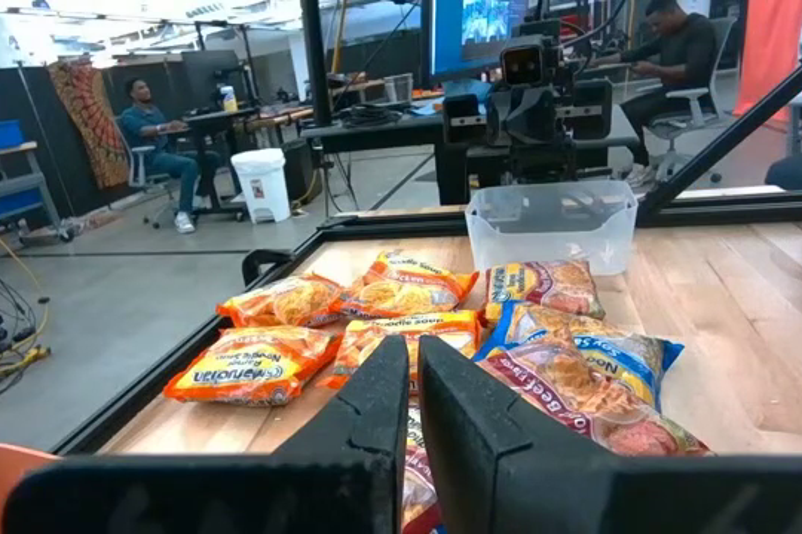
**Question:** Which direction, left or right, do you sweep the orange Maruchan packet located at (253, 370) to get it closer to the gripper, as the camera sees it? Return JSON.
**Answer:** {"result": "right"}

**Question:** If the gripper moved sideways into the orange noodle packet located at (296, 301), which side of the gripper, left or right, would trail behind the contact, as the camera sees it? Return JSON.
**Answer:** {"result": "right"}

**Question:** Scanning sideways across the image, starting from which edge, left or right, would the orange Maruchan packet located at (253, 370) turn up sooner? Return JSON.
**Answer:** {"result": "left"}

